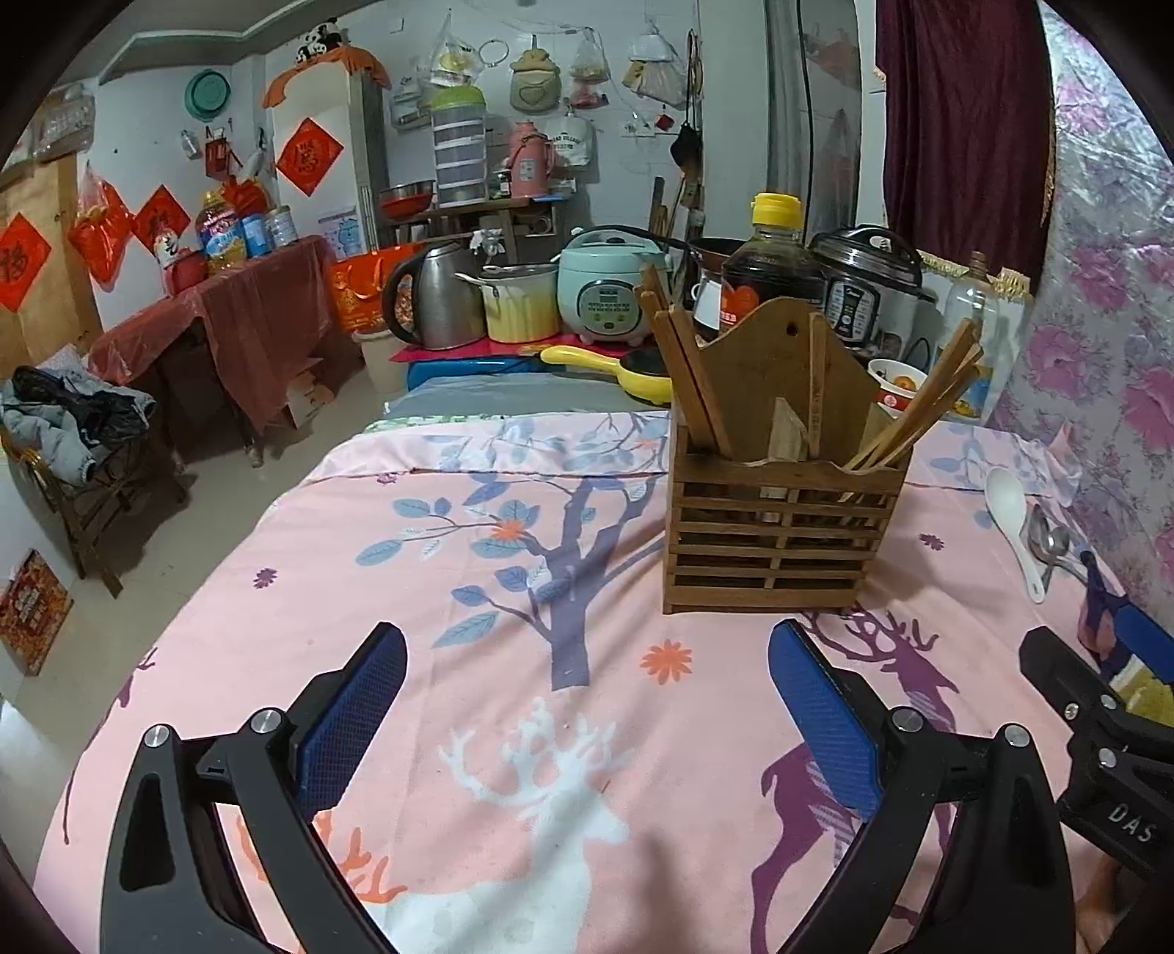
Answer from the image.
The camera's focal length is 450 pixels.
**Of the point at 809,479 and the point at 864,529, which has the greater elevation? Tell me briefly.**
It's the point at 809,479.

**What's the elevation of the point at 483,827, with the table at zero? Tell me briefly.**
Its height is 0 in.

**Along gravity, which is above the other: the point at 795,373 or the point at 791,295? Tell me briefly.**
The point at 791,295 is higher.

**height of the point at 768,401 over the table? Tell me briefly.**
It's 5 in up.

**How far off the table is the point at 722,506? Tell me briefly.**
Its height is 3 in.

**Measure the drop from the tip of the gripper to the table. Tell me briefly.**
The drop is 5 in.

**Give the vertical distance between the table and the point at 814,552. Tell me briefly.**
Its height is 2 in.

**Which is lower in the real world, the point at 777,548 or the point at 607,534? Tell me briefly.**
It's the point at 607,534.

